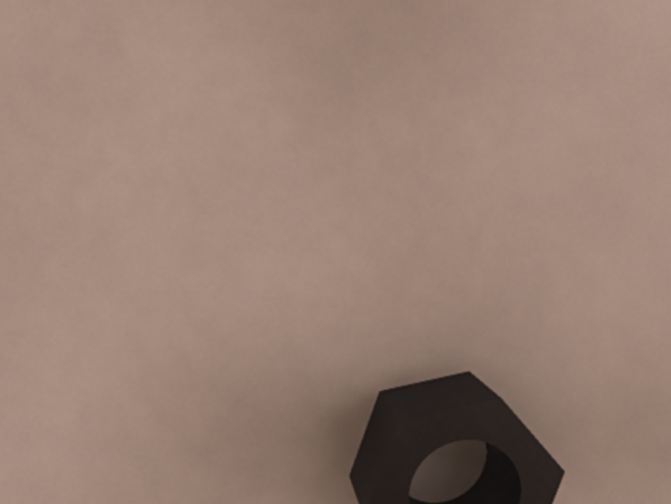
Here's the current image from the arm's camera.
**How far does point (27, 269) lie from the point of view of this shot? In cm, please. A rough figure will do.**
14 cm

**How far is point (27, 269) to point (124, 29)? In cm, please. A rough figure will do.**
6 cm

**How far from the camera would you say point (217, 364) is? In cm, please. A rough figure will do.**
15 cm

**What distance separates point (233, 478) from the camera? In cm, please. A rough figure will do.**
15 cm

